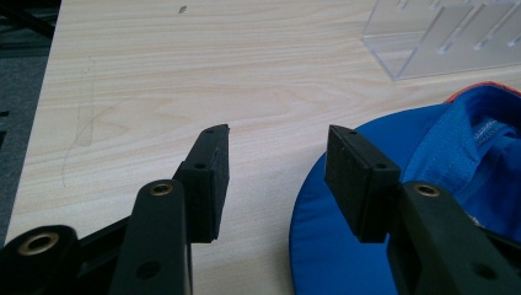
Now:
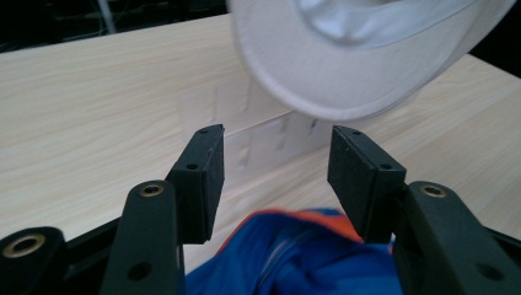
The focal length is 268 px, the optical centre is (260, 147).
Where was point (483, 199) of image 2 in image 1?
out of view
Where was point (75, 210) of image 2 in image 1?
[262, 59]
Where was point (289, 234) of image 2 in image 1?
[500, 116]
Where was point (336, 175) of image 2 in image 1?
on the gripper
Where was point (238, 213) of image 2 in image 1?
[418, 101]
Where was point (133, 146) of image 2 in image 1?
[307, 23]
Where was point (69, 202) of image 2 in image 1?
[255, 51]
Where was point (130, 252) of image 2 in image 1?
on the gripper
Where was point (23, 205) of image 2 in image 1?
[217, 44]
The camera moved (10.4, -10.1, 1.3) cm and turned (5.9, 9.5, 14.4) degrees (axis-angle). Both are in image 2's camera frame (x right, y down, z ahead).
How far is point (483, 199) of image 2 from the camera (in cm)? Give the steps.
In image 1: out of view, so can't triangulate
Depth by eye ≈ 26.9 cm
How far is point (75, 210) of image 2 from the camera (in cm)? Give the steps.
In image 1: (262, 59)
Lens distortion: small
Without the rotation = (262, 59) rotated by (-5.9, -9.5, -14.4) degrees = (200, 95)
Disparity in x = 200 − 75 = 125 px
Pixels from centre = 200 − 260 = -60 px
Depth = (focal length × move right − pixels from centre × move ahead) ÷ disparity = (268 × 10.4 − (-60) × 1.3) ÷ 125 = (2787.2 − (-78)) ÷ 125 = 2865.2 ÷ 125 = 22.9 cm
